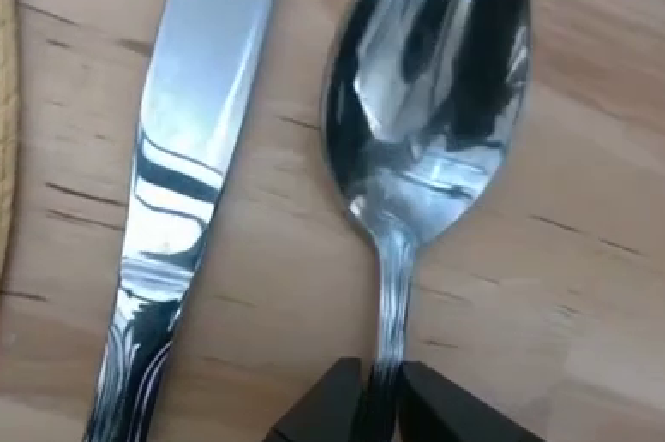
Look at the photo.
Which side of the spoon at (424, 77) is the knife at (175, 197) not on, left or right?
Right.

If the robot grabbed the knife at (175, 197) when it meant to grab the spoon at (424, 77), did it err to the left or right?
Left.

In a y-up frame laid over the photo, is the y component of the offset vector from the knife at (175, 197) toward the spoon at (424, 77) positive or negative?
Positive.

